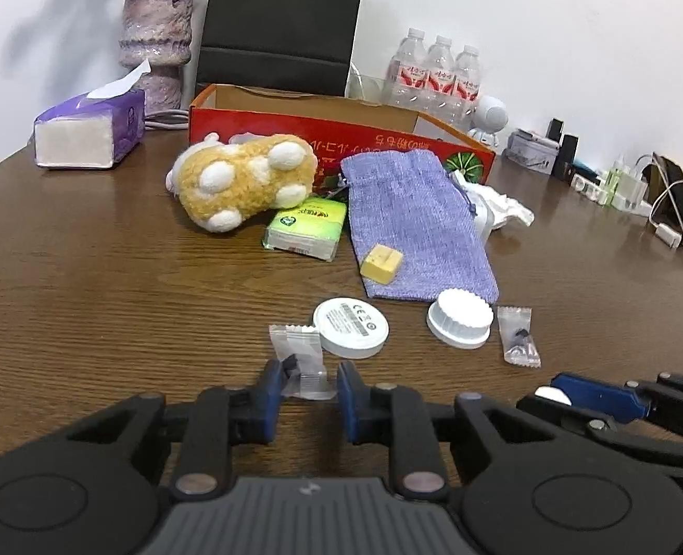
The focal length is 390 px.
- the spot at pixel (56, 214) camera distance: 258 mm
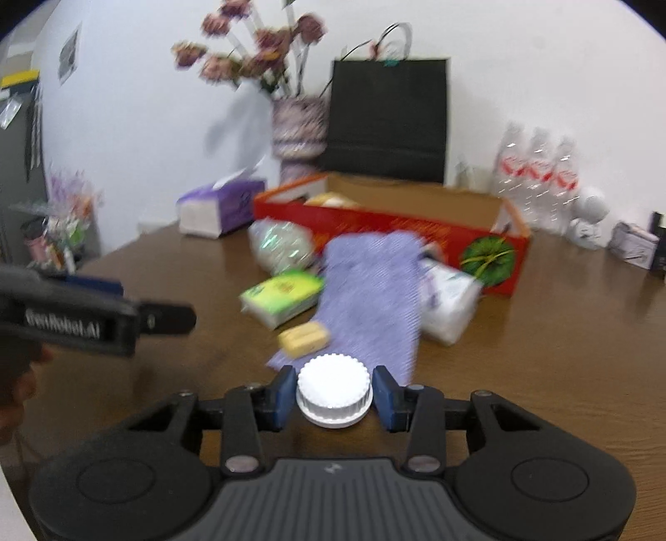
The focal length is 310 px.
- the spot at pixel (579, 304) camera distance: 297 mm
